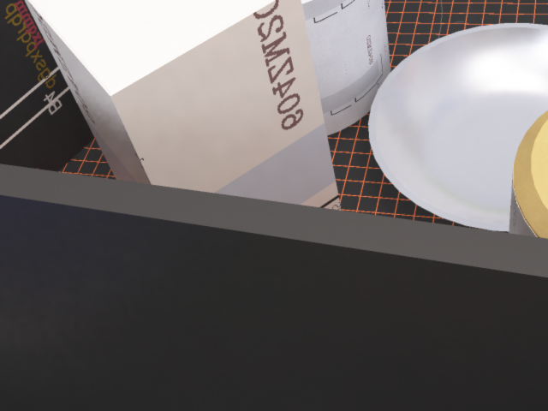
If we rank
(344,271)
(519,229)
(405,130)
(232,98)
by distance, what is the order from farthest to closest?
(405,130) > (232,98) > (519,229) > (344,271)

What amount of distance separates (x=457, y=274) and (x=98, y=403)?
0.481 ft

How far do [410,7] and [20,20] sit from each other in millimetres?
199

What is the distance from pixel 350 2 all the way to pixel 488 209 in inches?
3.99

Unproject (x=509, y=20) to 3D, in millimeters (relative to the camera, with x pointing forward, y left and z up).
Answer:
(413, -118, 93)

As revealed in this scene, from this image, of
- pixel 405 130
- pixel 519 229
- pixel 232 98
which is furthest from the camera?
pixel 405 130

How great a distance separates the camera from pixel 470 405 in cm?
17.0

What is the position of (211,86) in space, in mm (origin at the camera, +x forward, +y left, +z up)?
(252, 19, 36)

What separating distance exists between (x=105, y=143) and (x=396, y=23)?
0.616ft

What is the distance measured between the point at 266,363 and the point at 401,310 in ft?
0.15

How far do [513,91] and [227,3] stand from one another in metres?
0.18

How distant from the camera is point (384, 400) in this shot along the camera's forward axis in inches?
7.12

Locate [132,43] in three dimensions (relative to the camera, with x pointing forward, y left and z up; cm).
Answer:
(24.4, 4.2, 4.8)

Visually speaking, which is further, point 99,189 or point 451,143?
point 451,143

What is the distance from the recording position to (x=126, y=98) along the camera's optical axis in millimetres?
236

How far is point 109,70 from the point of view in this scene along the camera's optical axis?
238 millimetres

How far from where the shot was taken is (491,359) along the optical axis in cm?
15.2

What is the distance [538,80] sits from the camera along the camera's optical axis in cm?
37.3

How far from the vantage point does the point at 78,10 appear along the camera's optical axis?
0.26 meters

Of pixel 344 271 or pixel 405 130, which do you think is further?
pixel 405 130

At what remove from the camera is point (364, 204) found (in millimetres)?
358

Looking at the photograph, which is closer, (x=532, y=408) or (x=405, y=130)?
(x=532, y=408)

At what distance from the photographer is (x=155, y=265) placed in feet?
0.54
